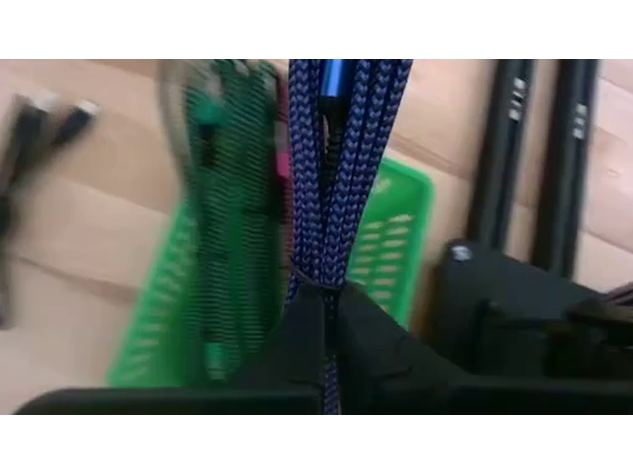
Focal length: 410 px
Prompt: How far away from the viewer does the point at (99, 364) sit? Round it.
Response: about 20 centimetres

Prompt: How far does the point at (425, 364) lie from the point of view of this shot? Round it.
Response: about 7 centimetres

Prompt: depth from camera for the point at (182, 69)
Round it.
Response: about 24 centimetres

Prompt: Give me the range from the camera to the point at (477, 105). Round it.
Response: about 31 centimetres

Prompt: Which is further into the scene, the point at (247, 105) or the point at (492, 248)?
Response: the point at (492, 248)

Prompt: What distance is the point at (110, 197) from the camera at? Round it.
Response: about 21 centimetres

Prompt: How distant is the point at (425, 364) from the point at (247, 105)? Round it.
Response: about 13 centimetres

